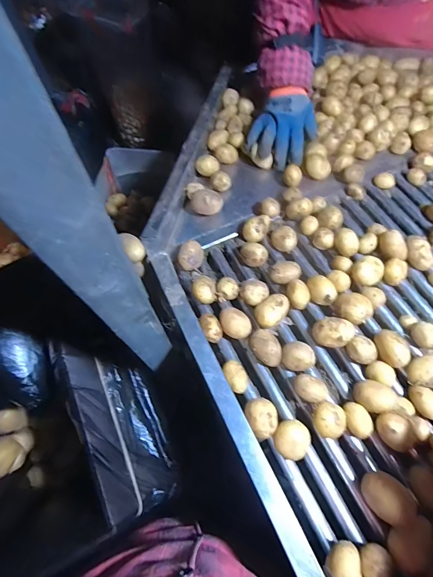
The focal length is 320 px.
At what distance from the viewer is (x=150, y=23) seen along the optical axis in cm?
145.6

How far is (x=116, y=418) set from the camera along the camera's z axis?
1.597ft

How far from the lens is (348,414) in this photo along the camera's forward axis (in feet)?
1.373

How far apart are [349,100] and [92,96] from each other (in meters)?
1.255

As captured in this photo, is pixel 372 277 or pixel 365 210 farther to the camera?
pixel 365 210

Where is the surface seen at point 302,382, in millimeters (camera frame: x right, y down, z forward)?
(115, 125, 432)

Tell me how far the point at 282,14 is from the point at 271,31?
2.9cm

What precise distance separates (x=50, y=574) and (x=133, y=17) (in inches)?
71.35

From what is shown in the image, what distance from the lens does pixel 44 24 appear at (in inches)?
77.57

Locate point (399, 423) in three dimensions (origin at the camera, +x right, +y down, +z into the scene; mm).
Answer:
(223, 164, 396)

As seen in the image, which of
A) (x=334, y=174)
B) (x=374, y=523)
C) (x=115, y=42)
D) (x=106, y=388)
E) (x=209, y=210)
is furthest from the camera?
(x=115, y=42)

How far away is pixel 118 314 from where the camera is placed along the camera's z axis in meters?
0.311

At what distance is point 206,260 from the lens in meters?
0.553

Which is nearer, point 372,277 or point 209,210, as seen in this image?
point 372,277

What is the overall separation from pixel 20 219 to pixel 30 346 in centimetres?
35.5

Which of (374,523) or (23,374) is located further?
(23,374)

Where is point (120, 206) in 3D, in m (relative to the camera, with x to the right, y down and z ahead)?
(-0.281, -0.242, 0.954)

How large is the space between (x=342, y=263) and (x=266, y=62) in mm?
422

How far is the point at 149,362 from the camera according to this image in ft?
1.545

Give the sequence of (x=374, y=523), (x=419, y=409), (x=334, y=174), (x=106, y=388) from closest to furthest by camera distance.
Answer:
(x=374, y=523)
(x=419, y=409)
(x=106, y=388)
(x=334, y=174)

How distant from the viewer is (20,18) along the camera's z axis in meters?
1.810

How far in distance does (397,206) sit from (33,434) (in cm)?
80.5

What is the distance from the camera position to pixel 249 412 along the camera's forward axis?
0.413 meters
